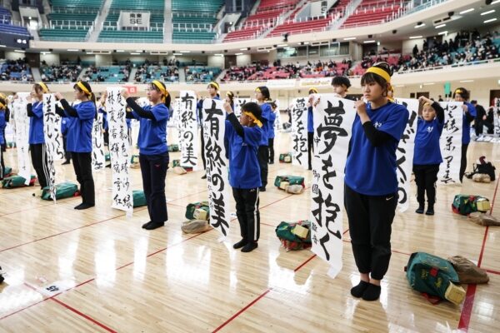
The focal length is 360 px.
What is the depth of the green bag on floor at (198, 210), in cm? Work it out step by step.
Endpoints: (185, 211), (209, 211)
True size ≈ 32.6 cm
Size in the image = 209 − 185 = 24 px
Distance = focal length × true size / size in the image = 360 × 32.6 / 24 = 489.0 cm
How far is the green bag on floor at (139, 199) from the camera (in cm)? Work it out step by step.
Endpoints: (139, 190), (139, 207)
True size ≈ 27.3 cm
Size in the image = 207 − 190 = 17 px
Distance = focal length × true size / size in the image = 360 × 27.3 / 17 = 578.1 cm
